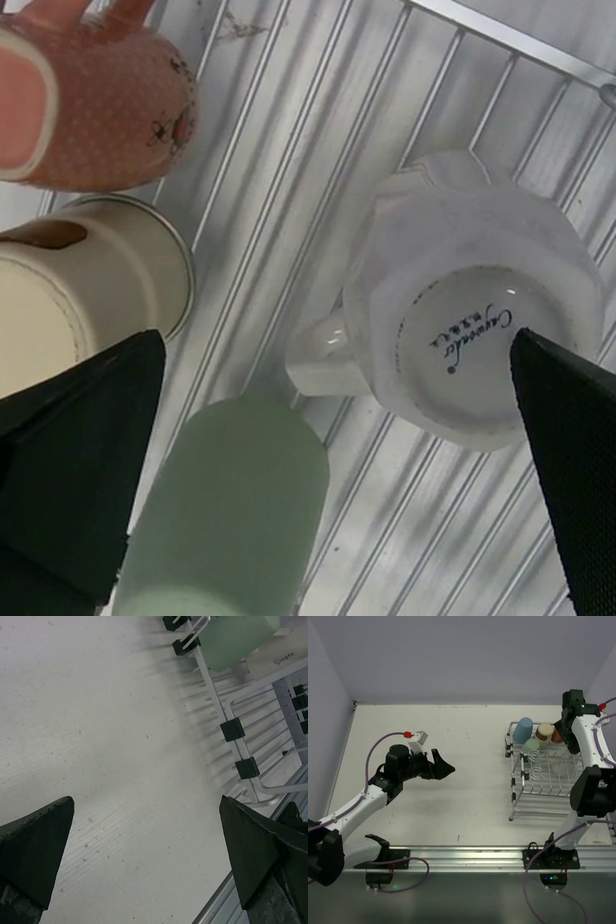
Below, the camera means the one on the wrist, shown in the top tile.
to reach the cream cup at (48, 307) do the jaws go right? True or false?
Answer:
false
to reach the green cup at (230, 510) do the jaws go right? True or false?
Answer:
false
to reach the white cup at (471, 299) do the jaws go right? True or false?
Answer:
true
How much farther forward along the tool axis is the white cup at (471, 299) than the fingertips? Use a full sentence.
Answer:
The remaining forward travel before the fingers are even with the white cup at (471, 299) is 0.006 metres.
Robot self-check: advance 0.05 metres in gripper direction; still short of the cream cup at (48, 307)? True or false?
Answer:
false
